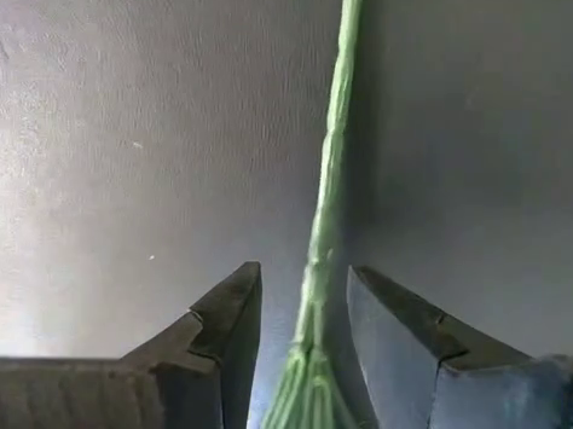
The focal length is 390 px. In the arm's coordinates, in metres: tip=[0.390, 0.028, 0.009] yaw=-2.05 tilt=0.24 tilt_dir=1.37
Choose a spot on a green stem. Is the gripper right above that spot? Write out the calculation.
Green stem: pixel (325, 212)
Where the gripper would land: (316, 260)
Offset right in the picture ≈ 0.003 m
Offset up in the picture ≈ 0.016 m
Picture right, in the arm's axes = (cos(yaw), sin(yaw)) = (cos(-2.05), sin(-2.05)) = (-0.461, -0.887)
Picture up, in the arm's axes = (-sin(yaw), cos(yaw)) = (0.887, -0.461)
Move = offset right * picture right + offset up * picture up = 0.003 * (-0.461, -0.887) + 0.016 * (0.887, -0.461) = (0.013, -0.010) m
Goal = tip + move = (0.390, 0.028) + (0.013, -0.010) = (0.403, 0.018) m
Distance to move = sqrt(0.013^2 + (-0.010)^2) = 0.016 m
Lined up (within 0.02 m)? 0.016 < 0.02, so yes
